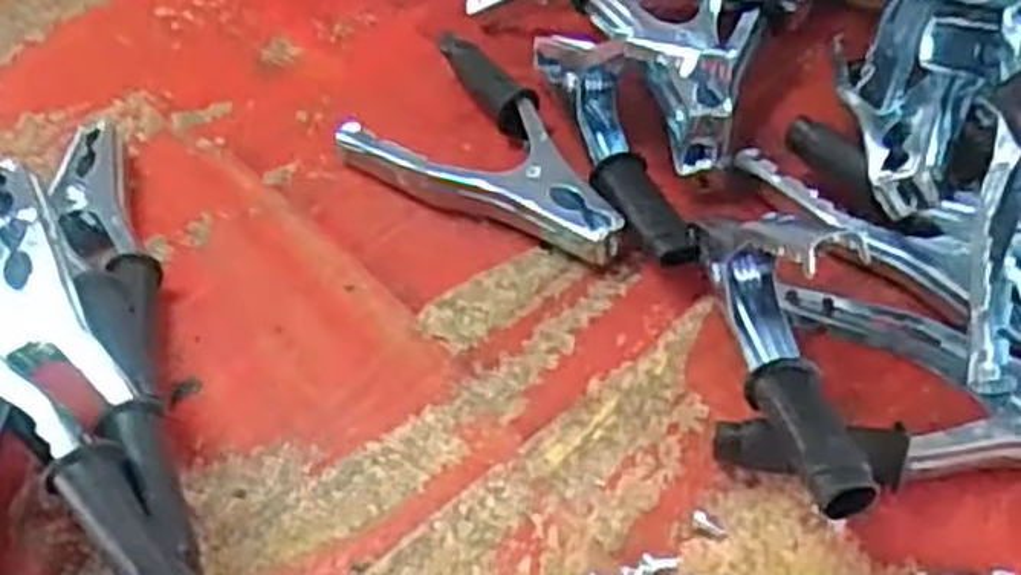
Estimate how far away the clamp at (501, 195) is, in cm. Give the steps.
Edge pixels: (345, 122), (615, 256)
Actual size ≈ 13.0 cm
Size in the image = √((615 − 345)² + (256 − 122)²) = 301 px
Focal length ≈ 1040 px
Distance from the camera = focal length × actual size / size in the image = 1040 × 13.0 / 301 = 44.9 cm
